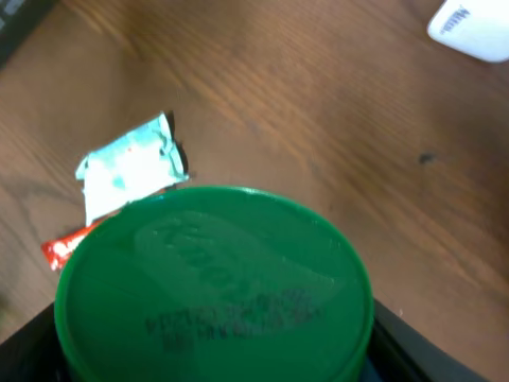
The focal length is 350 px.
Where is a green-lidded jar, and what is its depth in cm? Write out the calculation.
Location: (213, 293)
Edge pixels: (59, 284), (369, 284)
Span in the image = 369 - 59 = 310 px
True span: about 6.2 cm
Distance = focal length * true span / span in the image = 350 * 6.2 / 310 = 7.0 cm
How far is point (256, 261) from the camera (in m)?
0.073
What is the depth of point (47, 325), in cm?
7.1
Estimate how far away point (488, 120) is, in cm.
36.2
